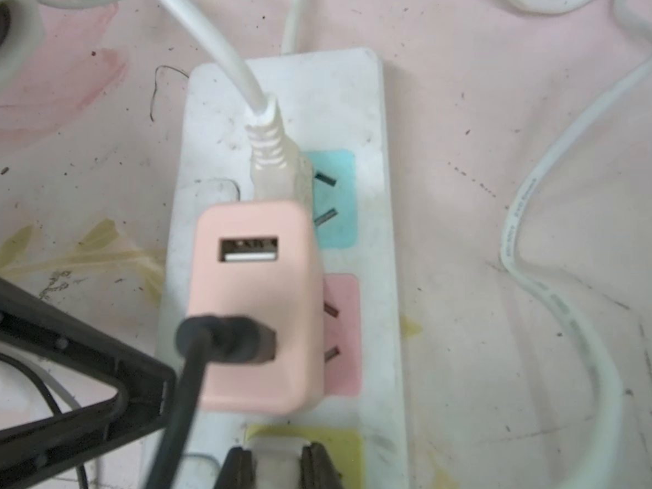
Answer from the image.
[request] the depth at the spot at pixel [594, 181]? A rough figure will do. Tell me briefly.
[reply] Close to 161mm.
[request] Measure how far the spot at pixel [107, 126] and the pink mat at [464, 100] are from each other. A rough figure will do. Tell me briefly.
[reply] Somewhere around 170mm.
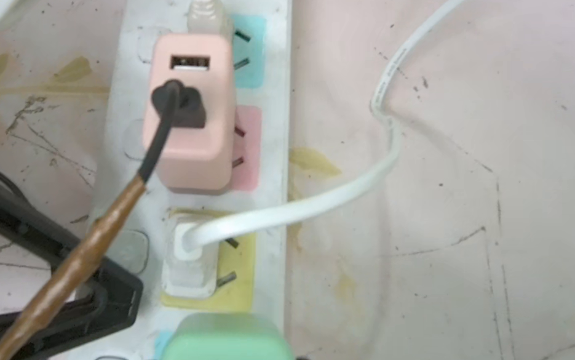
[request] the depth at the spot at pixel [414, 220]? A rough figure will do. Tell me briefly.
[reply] Close to 201mm.
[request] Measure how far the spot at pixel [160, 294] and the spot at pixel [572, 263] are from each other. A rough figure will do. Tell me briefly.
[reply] Somewhere around 178mm.
